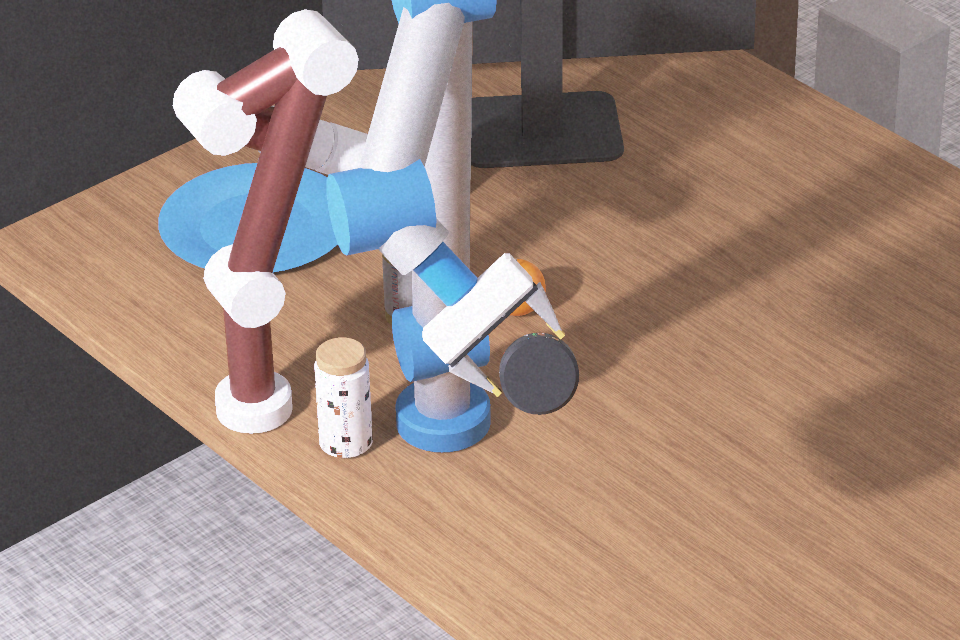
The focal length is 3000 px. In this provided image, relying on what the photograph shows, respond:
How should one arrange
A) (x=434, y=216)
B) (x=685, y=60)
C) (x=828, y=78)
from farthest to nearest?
(x=828, y=78), (x=685, y=60), (x=434, y=216)

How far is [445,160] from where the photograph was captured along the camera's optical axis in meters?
3.374

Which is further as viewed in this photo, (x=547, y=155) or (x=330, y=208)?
(x=547, y=155)

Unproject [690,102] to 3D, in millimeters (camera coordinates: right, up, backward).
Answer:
(298, 308, -4251)

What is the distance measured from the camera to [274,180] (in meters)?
3.500

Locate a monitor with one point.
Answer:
(541,47)

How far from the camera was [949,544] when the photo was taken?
348.6 cm

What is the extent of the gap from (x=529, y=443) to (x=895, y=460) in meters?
0.442

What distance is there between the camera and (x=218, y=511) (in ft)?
14.957

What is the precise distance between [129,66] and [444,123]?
3.293 feet

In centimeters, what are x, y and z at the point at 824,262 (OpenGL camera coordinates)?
(45.2, 7.5, -393.6)

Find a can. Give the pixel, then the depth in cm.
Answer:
(539, 373), 320.8 cm

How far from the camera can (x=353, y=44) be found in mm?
4086

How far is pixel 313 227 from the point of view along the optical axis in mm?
4013

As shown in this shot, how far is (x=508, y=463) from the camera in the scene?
11.871 ft

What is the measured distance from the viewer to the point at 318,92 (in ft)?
11.287

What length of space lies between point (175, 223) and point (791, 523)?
0.988 m

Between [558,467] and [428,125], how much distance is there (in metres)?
0.586

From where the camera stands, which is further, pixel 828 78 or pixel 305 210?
pixel 828 78
